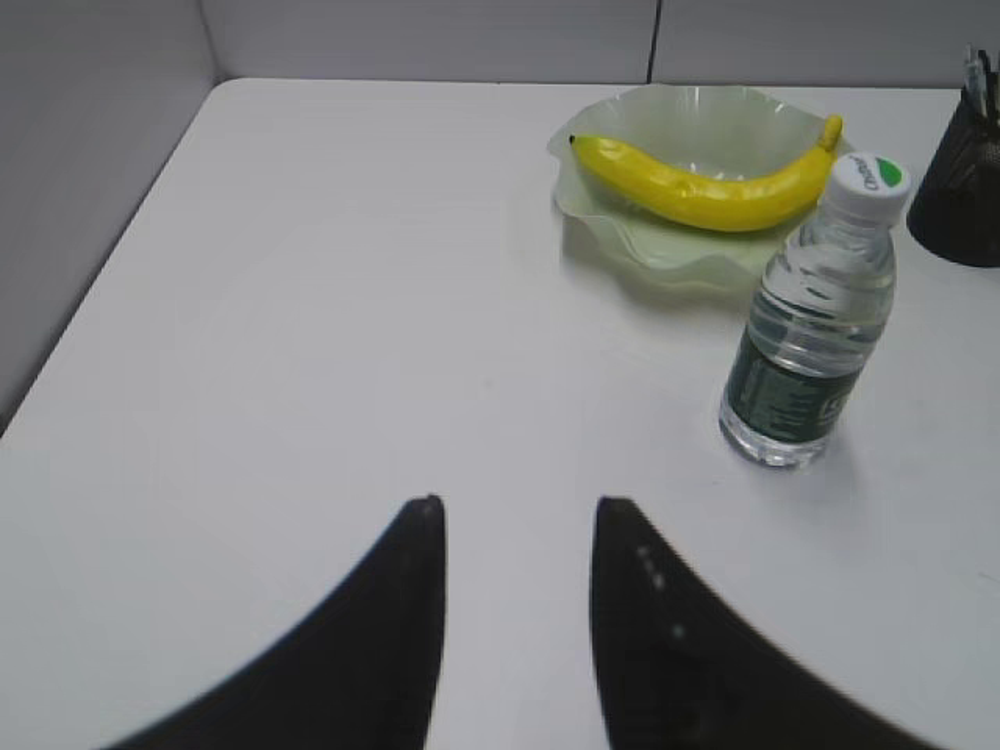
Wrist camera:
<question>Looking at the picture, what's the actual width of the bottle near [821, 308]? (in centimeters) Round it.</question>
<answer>6</answer>
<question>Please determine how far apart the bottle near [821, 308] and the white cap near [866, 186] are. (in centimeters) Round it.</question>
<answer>6</answer>
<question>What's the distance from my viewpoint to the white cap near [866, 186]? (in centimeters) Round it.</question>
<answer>31</answer>
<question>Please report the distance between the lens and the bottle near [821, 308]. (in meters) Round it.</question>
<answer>0.34</answer>
